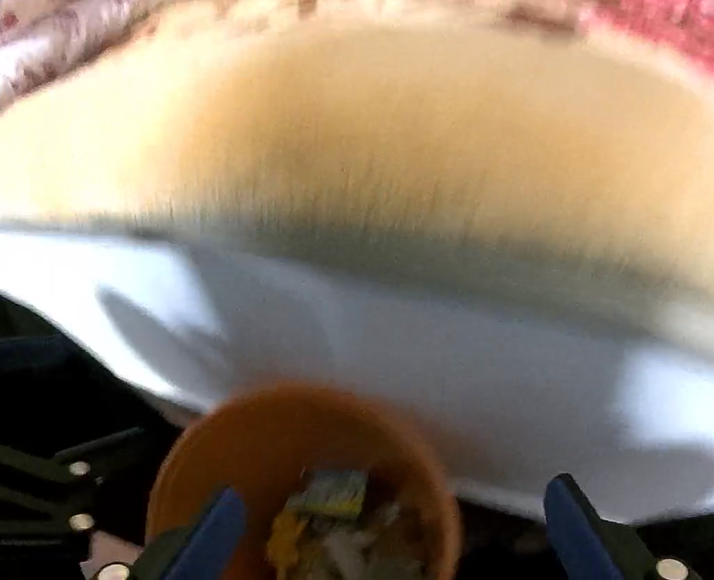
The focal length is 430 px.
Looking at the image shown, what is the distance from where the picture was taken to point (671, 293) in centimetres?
12.1

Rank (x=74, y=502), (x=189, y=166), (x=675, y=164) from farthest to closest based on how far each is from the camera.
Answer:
(x=189, y=166)
(x=74, y=502)
(x=675, y=164)

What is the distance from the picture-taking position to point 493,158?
0.124 metres

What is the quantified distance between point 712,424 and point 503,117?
9.37 inches

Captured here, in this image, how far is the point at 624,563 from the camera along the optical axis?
0.166ft

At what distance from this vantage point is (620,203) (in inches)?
4.37

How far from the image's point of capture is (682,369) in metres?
0.176

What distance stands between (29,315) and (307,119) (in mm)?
200

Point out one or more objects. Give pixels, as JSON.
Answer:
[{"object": "bin", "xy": [251, 440]}, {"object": "folded floral quilt", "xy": [35, 8]}]

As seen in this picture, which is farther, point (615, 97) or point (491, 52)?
point (491, 52)

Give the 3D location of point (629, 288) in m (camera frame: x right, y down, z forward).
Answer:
(0.096, -0.005, 0.131)

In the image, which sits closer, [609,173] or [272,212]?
[609,173]

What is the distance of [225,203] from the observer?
0.576 feet

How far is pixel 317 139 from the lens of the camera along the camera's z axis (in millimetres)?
146

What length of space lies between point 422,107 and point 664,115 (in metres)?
0.085

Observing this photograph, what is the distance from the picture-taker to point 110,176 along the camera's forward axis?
0.195 metres

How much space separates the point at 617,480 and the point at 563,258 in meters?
0.294

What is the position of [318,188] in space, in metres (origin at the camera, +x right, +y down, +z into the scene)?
(-0.014, -0.037, 0.152)
